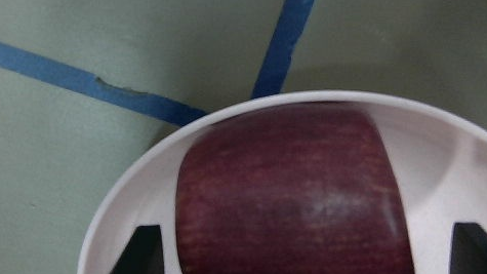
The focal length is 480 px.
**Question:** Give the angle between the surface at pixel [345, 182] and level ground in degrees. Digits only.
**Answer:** 53

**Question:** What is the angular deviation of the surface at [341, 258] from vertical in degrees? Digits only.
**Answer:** 63

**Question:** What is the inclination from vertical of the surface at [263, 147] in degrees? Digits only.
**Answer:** 18

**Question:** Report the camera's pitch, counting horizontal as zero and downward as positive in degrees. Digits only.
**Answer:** 64

